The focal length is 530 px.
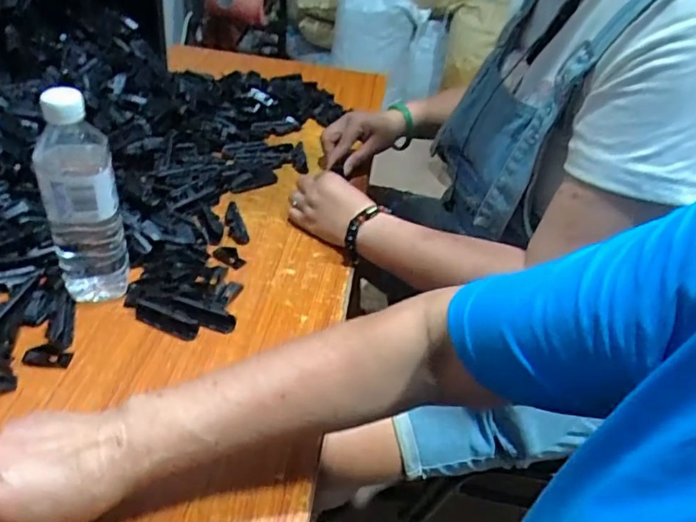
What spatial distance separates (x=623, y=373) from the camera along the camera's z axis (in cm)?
27.0

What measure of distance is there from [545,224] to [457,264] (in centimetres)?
9.1

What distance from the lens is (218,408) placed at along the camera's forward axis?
34.2 centimetres

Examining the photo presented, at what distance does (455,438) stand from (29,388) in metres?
0.430

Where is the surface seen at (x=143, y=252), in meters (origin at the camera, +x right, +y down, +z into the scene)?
(-0.232, -0.010, 0.585)

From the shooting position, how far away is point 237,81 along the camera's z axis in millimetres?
990

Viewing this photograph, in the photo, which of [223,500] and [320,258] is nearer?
[223,500]

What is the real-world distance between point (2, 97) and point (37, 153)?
0.388 metres

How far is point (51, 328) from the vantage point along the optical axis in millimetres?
501

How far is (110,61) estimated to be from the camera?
88.9 centimetres

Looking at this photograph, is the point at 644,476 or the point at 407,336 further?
the point at 407,336

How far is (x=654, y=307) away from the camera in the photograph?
0.827ft

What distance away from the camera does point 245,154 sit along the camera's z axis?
79.8 cm

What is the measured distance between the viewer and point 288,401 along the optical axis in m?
0.348

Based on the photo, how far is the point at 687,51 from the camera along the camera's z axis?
0.416 metres

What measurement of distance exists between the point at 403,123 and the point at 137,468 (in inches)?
26.41

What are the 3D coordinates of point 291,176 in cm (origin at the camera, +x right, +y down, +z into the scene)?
(-8.6, -12.8, 79.3)

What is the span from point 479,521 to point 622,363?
0.676 metres

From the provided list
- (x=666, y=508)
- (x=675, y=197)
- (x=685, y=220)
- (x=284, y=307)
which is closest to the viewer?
(x=666, y=508)

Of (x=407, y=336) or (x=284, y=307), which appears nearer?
(x=407, y=336)

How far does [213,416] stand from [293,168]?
533 millimetres

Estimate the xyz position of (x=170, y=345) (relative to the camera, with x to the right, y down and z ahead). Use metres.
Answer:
(-0.175, 0.083, 0.511)

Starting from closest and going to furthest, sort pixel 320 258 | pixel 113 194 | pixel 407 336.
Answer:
pixel 407 336 < pixel 113 194 < pixel 320 258
